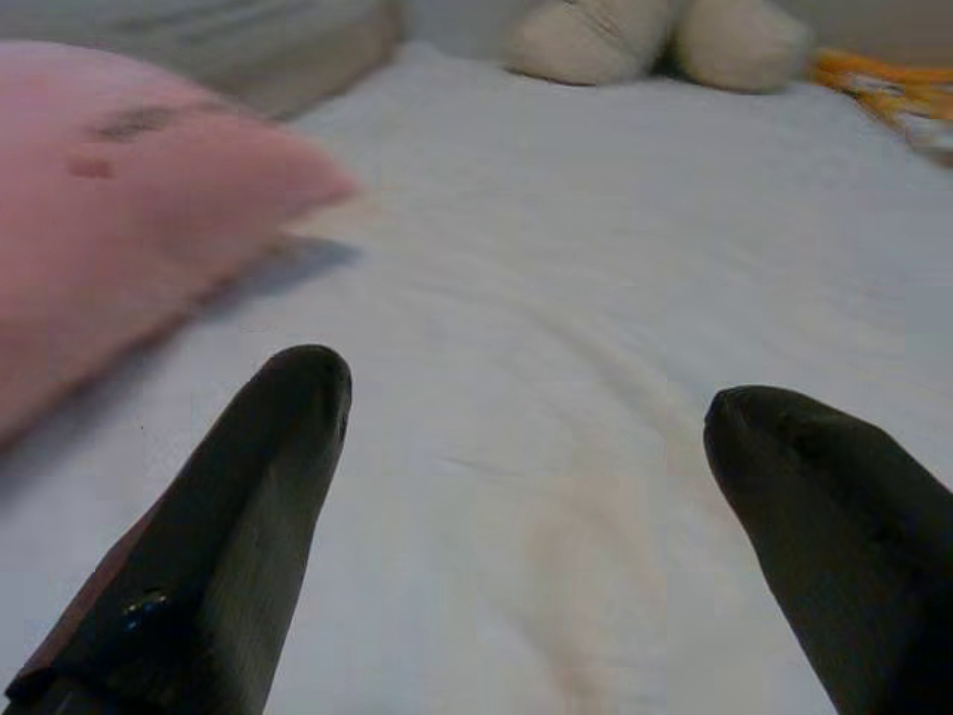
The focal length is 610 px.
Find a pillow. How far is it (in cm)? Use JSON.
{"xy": [587, 40], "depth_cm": 92.1}
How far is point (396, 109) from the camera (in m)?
0.802
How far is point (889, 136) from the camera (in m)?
0.789
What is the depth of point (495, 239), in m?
0.494
